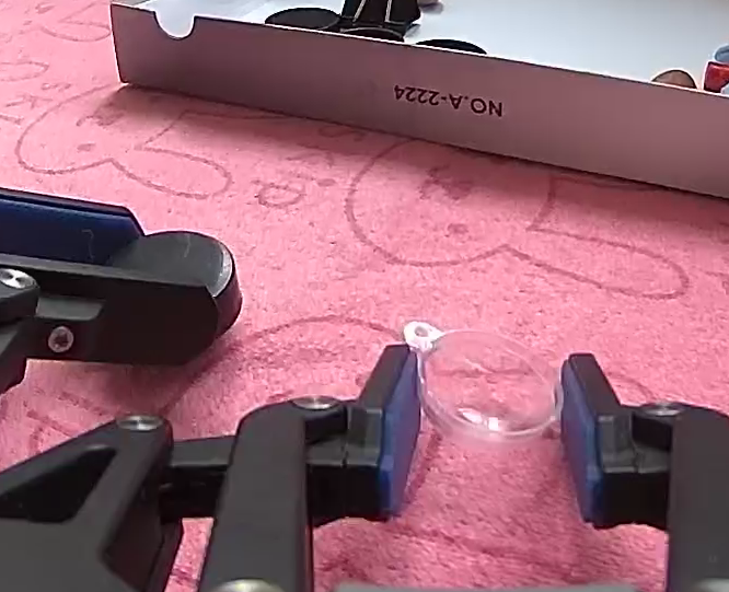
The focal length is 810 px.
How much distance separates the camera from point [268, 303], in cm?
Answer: The camera is 21.0 cm from point [268, 303].
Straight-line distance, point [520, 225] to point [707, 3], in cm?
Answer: Just about 23.7 cm.
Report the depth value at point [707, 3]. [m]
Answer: It's 0.380 m away.
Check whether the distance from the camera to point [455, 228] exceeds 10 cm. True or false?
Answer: true
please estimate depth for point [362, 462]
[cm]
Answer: Its depth is about 10.2 cm.
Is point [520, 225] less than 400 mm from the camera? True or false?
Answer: true
